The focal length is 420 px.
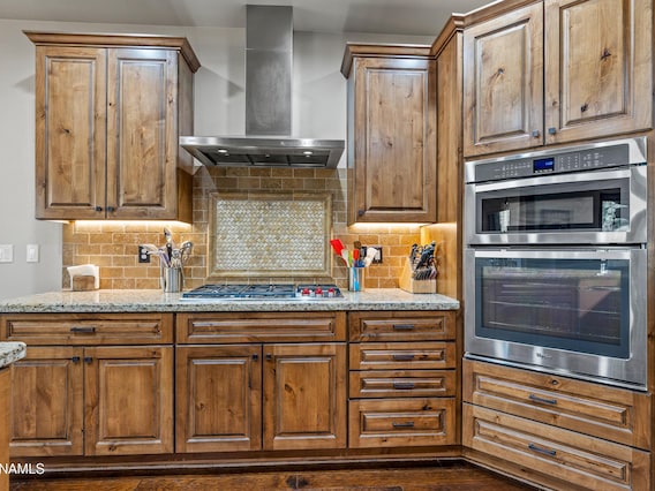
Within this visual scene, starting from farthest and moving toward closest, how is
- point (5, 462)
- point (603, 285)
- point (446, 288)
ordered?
point (446, 288), point (603, 285), point (5, 462)

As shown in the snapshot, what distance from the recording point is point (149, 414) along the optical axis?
2.18 metres

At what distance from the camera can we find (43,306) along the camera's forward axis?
2145 mm

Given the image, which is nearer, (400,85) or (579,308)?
(579,308)

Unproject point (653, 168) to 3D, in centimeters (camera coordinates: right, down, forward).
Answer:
(140, -33, 181)

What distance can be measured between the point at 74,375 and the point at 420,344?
184 cm

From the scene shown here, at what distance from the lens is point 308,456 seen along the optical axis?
2280 mm

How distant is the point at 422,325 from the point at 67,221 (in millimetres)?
2386

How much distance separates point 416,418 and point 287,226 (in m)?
1.49

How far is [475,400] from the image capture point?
2.25m

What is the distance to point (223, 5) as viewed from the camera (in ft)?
8.76

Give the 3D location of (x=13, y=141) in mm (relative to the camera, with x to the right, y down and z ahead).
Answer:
(-2120, -704, 2779)

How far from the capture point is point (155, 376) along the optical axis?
218 cm

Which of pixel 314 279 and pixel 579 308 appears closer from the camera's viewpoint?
pixel 579 308

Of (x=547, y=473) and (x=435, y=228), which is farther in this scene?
(x=435, y=228)

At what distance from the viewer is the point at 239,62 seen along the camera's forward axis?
2.94m

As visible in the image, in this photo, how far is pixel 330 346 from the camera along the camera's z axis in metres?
2.26

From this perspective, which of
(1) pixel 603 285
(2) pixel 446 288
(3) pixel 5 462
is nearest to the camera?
(3) pixel 5 462

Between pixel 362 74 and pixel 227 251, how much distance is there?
4.86 feet

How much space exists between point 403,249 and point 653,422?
1631 mm

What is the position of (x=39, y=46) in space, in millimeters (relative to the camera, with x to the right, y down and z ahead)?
(-1717, -1187, 2461)

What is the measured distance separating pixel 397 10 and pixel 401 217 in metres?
1.37

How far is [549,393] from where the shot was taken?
6.70ft
